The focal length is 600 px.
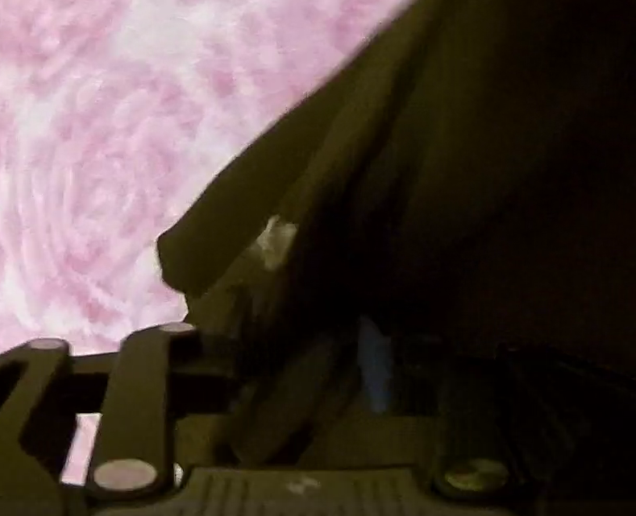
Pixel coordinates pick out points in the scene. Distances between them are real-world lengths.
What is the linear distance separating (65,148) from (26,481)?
0.761 feet

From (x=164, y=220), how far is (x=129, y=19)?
0.09 metres

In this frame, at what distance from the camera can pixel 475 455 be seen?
0.226 feet

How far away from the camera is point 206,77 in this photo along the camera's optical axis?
0.733 ft

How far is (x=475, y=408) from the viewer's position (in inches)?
3.18

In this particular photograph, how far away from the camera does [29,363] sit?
0.09 meters

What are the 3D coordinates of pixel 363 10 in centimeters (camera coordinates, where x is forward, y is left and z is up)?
(19.3, -1.6, 8.4)

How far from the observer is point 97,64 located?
250 mm

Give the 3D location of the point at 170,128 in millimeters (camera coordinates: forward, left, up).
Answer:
(233, 59, 51)

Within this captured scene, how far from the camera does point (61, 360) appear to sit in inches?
3.61

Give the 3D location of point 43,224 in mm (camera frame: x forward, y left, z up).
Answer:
(270, 131, 13)

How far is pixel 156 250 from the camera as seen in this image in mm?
239

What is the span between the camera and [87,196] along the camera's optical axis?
0.26 metres

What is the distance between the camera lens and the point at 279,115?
0.694ft
